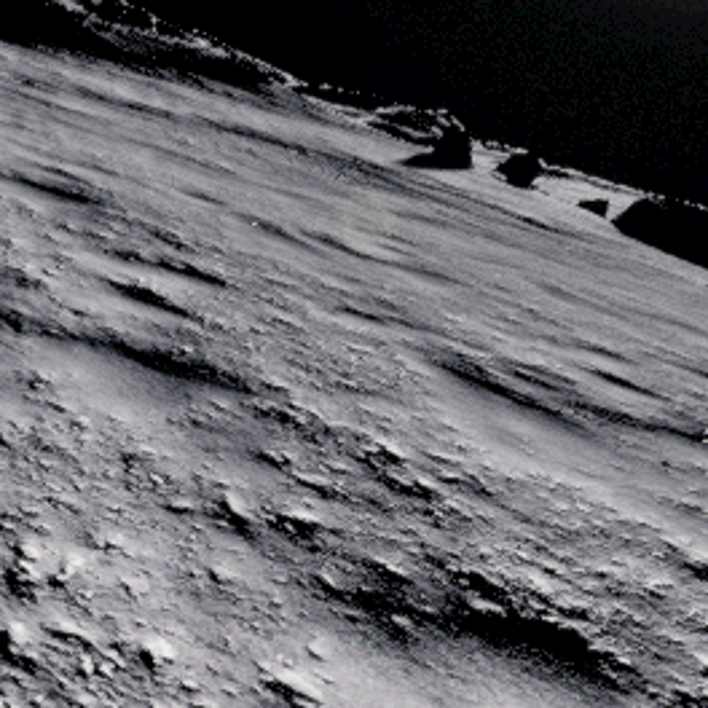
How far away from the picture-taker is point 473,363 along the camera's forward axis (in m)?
6.42

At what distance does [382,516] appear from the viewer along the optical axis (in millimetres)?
3407

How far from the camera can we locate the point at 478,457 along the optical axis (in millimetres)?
4462

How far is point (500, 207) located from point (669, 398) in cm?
1477

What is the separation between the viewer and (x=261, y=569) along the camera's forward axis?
107 inches

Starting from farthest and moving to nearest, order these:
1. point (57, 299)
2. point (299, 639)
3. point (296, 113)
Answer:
point (296, 113), point (57, 299), point (299, 639)

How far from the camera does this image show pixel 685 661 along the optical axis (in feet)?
10.2

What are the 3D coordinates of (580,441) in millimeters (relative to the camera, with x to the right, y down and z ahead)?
(1348, 532, 5363)

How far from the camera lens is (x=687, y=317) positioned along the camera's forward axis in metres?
12.7

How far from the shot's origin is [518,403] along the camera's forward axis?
574 centimetres

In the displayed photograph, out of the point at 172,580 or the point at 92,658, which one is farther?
the point at 172,580

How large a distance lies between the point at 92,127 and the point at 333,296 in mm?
8438

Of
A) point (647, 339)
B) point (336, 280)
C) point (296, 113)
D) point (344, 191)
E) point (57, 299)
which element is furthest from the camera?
point (296, 113)

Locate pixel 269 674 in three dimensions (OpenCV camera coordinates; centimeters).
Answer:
(-23, 85, 224)

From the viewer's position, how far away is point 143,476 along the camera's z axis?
10.0 ft

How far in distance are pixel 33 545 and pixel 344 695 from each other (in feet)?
3.22

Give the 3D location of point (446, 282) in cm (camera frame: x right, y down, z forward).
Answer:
(97, -77, 953)

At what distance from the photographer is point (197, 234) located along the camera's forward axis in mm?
7811

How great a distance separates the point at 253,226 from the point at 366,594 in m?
6.90

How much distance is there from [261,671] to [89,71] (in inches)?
1108

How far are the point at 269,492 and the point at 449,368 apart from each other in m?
2.96

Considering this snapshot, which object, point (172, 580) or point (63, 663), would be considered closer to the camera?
point (63, 663)

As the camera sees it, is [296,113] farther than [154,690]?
Yes
